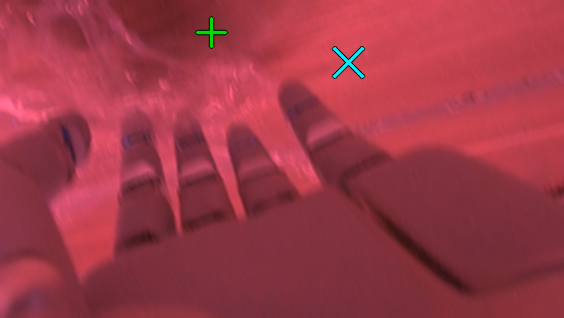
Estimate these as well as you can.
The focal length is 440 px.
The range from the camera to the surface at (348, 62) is 23.9 cm.
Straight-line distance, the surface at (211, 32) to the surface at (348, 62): 7.9 cm.
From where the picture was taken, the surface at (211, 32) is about 18.7 cm away.
